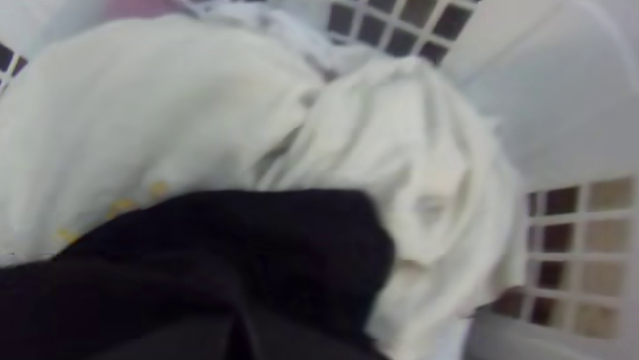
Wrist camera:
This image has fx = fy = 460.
Where along the depth axis is point 71,173, counting from the camera in millimetres? A rough figure will do. Spell it out.

One hundred seventy-seven millimetres.

Depth estimate for point 253,224, please. Report lengths in millimetres. A rough figure will do. Spell it out.

One hundred fifty-one millimetres.

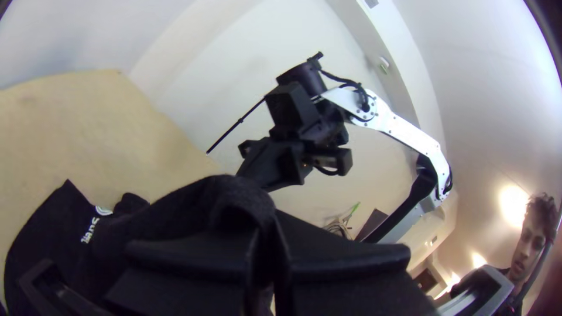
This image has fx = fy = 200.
Where along the depth axis is point 171,127, counting from the camera in millimetres? A rough figure will do. Spell it out.

Four hundred eight millimetres.

Depth estimate for point 105,172, please. Report lengths in millimetres. A rough figure will do. Spell it out.

One hundred ninety millimetres.

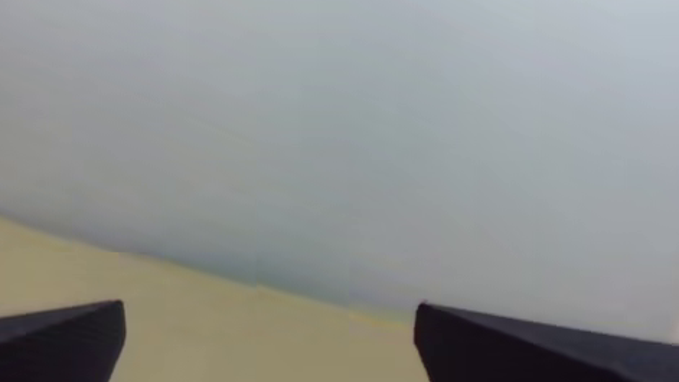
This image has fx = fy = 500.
Where along the depth axis is point 467,286, counting from the camera in millimetres? A rough figure will do. Spell it out.

Seven hundred thirty-five millimetres.

Depth estimate for point 333,157, please. Report lengths in millimetres. A rough figure will do. Spell it out.

Six hundred fifteen millimetres.

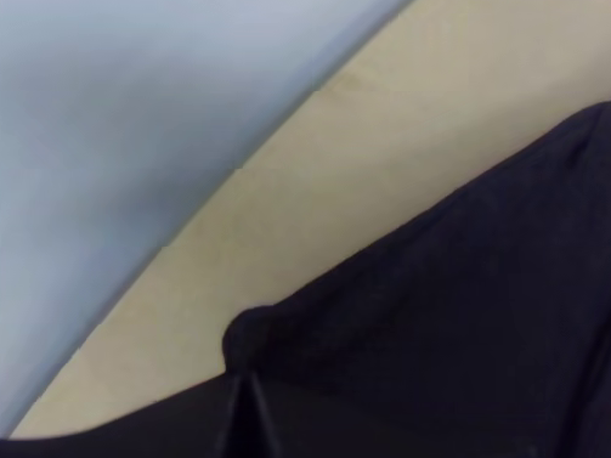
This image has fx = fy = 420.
Where along the depth axis is point 18,181, counting from the camera in millimetres? A rough figure will do. Spell it out.

One hundred ninety-two millimetres.

Depth estimate for point 84,286, please. Report lengths in millimetres. A rough figure will do. Spell it out.

Two hundred seventy-four millimetres.

